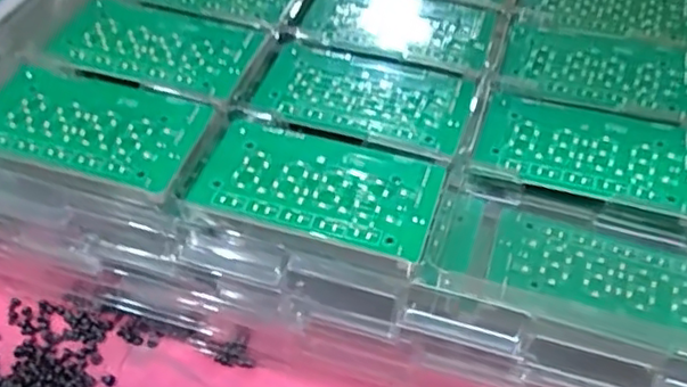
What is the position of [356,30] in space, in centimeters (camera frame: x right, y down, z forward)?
(0.7, -9.2, 40.5)

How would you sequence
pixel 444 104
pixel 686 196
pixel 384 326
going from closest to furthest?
1. pixel 384 326
2. pixel 686 196
3. pixel 444 104

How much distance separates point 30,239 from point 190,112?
97mm

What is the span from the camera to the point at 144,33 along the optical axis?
0.387 metres

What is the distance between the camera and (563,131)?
1.164 ft

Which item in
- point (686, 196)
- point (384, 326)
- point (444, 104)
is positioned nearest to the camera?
point (384, 326)

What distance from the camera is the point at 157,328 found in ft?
1.117

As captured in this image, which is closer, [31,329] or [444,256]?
[444,256]

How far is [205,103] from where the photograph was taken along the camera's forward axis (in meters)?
0.352

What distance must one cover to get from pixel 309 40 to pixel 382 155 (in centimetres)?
9.9

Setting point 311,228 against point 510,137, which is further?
point 510,137

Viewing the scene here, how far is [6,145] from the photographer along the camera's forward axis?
1.071ft

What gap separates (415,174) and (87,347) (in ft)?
0.579

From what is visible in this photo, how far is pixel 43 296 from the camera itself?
0.350 m

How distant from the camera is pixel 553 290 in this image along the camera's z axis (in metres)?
0.299

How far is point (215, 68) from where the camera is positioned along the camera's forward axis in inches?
14.58

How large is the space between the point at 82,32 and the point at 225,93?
0.092 m

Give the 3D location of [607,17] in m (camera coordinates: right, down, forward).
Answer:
(0.158, -0.104, 0.427)

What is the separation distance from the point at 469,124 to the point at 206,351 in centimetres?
17.2

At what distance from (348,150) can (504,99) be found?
9.4 centimetres

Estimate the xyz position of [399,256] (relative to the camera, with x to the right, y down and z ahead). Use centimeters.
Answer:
(2.3, 2.7, 29.3)

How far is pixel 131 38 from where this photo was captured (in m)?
0.383
